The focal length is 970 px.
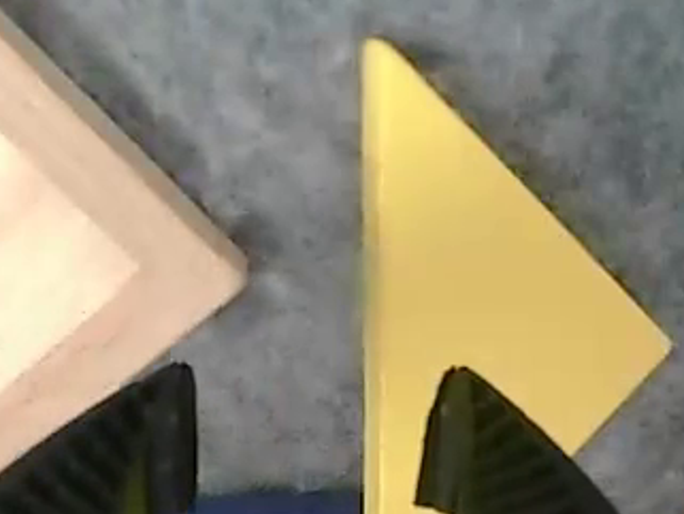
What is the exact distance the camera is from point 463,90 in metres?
0.146

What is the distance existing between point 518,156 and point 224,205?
1.80 inches

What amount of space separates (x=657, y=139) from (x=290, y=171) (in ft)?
0.183

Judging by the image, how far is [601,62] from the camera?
0.147 metres

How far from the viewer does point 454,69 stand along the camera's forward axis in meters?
0.145

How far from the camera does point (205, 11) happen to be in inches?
5.42

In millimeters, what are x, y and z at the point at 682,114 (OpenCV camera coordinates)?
(51, -22, 152)

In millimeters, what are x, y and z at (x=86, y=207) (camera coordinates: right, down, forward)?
(-37, -7, 137)

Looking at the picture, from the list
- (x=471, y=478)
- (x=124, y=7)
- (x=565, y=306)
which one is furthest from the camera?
(x=565, y=306)

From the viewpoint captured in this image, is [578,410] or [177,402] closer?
[177,402]

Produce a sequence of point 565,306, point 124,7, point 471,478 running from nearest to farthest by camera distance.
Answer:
point 471,478 → point 124,7 → point 565,306

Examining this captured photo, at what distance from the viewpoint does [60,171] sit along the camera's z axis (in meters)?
0.134

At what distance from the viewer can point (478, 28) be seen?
0.143 m

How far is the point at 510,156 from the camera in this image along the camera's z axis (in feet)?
0.497

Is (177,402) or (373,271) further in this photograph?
(373,271)

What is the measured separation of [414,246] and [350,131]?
0.78 inches

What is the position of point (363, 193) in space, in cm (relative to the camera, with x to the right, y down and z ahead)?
(0.3, -1.0, 14.6)

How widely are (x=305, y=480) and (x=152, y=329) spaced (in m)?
0.045

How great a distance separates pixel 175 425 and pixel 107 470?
0.011 m

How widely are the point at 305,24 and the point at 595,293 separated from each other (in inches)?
2.44

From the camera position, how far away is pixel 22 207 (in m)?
0.144

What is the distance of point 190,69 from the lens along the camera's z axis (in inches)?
5.54
